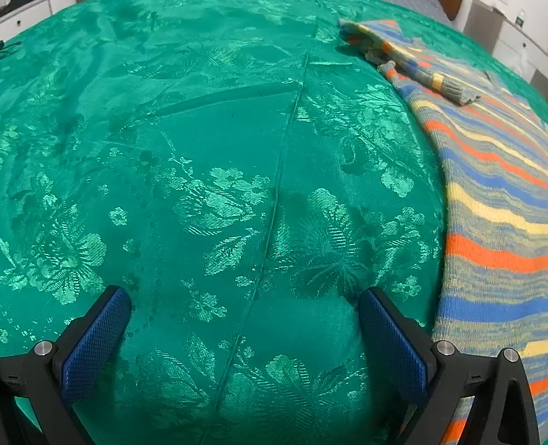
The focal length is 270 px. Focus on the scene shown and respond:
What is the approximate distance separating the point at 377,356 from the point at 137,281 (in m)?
0.090

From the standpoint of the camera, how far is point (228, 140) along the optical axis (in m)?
0.118

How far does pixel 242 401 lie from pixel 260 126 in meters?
0.117

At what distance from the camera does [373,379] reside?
80mm

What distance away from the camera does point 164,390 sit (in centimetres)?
6.9

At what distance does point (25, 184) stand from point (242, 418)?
0.466 feet

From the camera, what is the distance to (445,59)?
0.290 m

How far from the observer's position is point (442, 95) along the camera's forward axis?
0.572 feet

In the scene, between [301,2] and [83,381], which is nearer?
[83,381]

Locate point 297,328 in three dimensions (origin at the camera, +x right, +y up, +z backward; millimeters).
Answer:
(9, -36, -85)

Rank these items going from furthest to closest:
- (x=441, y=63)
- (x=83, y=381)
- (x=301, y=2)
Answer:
(x=301, y=2) > (x=441, y=63) > (x=83, y=381)

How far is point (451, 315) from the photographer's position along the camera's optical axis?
0.088 metres

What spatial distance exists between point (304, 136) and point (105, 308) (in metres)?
0.111

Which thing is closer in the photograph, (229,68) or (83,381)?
(83,381)

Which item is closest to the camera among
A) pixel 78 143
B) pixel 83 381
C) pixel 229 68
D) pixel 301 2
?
pixel 83 381

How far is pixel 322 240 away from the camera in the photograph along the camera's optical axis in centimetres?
9.9

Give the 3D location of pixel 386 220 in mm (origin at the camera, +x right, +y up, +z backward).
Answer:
(47, 0, -106)

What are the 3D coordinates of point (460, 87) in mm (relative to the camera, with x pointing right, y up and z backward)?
(162, 109, -166)

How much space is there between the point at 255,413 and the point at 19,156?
0.171 meters

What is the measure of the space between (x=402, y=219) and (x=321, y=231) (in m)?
0.039

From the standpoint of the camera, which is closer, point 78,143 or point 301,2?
point 78,143

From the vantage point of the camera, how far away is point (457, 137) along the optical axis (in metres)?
0.133

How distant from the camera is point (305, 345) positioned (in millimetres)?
83
